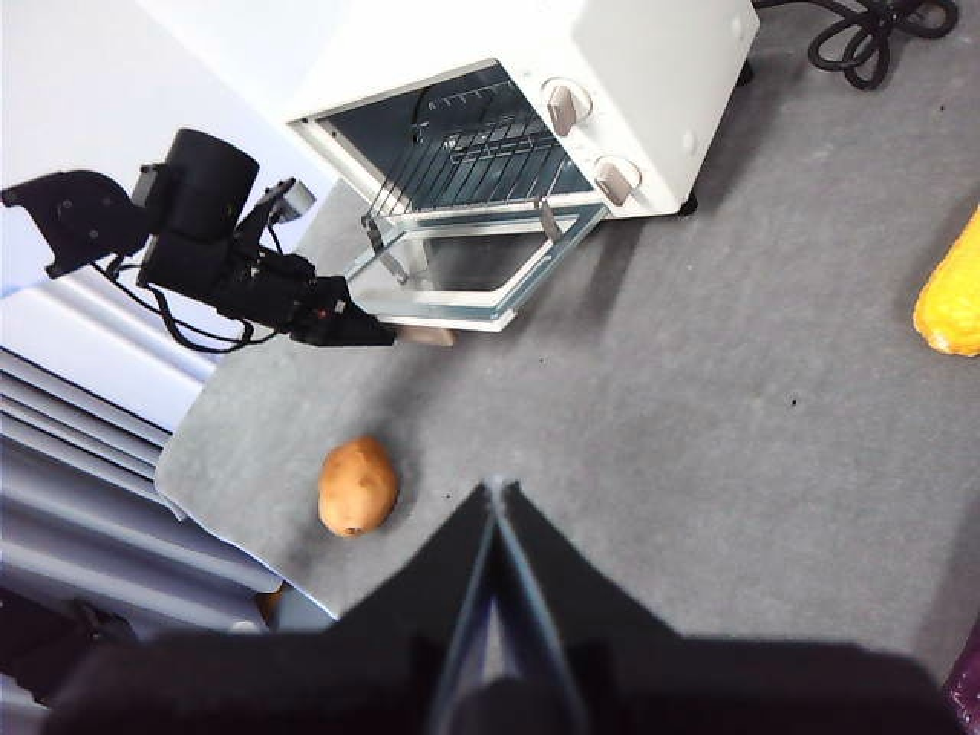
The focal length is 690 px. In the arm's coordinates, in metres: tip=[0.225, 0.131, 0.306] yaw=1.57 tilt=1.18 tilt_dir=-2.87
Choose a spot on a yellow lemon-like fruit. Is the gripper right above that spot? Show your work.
Yellow lemon-like fruit: at (948, 290)
Going straight down, the gripper lands: below the picture
Error right in the picture ≈ 0.131 m
Error up in the picture ≈ 0.207 m
Picture right, in the arm's axes = (cos(yaw), sin(yaw)) = (cos(1.57), sin(1.57)) = (0.001, 1.000)
Picture up, in the arm's axes = (-sin(yaw), cos(yaw)) = (-1.000, 0.001)
Move = error right × picture right + error up × picture up = 0.131 × (0.001, 1.000) + 0.207 × (-1.000, 0.001) = (-0.207, 0.131) m
Goal = tip + move = (0.225, 0.131) + (-0.207, 0.131) = (0.018, 0.262) m
Length of the move = √((-0.207)² + 0.131²) = 0.245 m
Lined up (within 0.02 m)? 0.245 ≥ 0.02, so no
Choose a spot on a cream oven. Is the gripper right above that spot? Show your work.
Cream oven: at (614, 60)
Going straight down, the gripper lands: below the picture
Error right in the picture ≈ 0.014 m
Error up in the picture ≈ 0.386 m
Picture right, in the arm's axes = (cos(yaw), sin(yaw)) = (cos(1.57), sin(1.57)) = (0.001, 1.000)
Picture up, in the arm's axes = (-sin(yaw), cos(yaw)) = (-1.000, 0.001)
Move = error right × picture right + error up × picture up = 0.014 × (0.001, 1.000) + 0.386 × (-1.000, 0.001) = (-0.386, 0.014) m
Goal = tip + move = (0.225, 0.131) + (-0.386, 0.014) = (-0.161, 0.145) m
Length of the move = √((-0.386)² + 0.014²) = 0.386 m
Lined up (within 0.02 m)? 0.386 ≥ 0.02, so no
